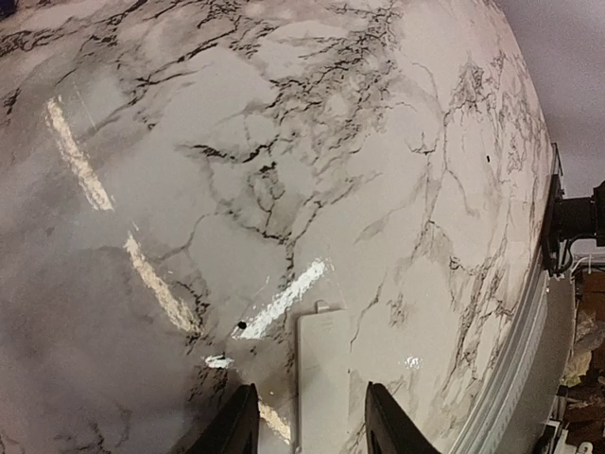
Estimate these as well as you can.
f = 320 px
From the camera's point of view, how much farther is the spot at (399, 59) than the spot at (356, 339)?
A: 0.080 m B: 0.050 m C: 0.031 m D: 0.130 m

C

Find the depth of the spot at (67, 414).
A: 0.062 m B: 0.106 m C: 0.036 m D: 0.183 m

A

Looking at this photo, what's the depth of the spot at (497, 130)?
A: 0.165 m B: 0.109 m C: 0.250 m D: 0.072 m

C

What is the Euclidean distance between the spot at (485, 279) and the spot at (234, 124)?
A: 0.357 m B: 0.627 m C: 0.204 m

C

Work out how far the spot at (396, 182) is from the camera's viewpoint.
A: 0.307 m B: 0.147 m

B

Work out how far the spot at (485, 279) is from the camera's viewpoint.
A: 0.441 m B: 0.210 m

B

So how far away from us is the spot at (234, 124) in this picture?
A: 0.021 m B: 0.010 m C: 0.046 m D: 0.099 m

D

